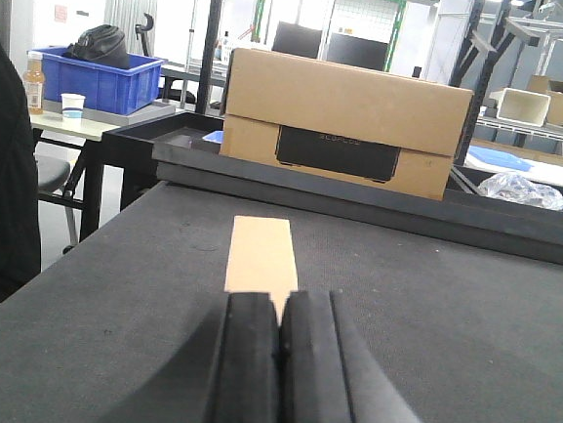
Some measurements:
Prompt: I'd like the distance from the camera to point (425, 396).
a) 79.4 cm
b) 125.7 cm
c) 31.7 cm
d) 50.1 cm
Response: d

Prompt: From the camera, how far is point (423, 173)?
a) 95.8 cm
b) 45.1 cm
Response: a

Prompt: Could you check which is nearer to the camera, point (498, 226) or point (355, 283)?
a) point (498, 226)
b) point (355, 283)
Response: b

Prompt: What distance separates point (391, 322) from the camera?
a) 62.4 cm
b) 31.9 cm
Response: a

Prompt: What's the distance from my viewpoint to point (471, 316)?
a) 68.6 cm
b) 47.8 cm
Response: a

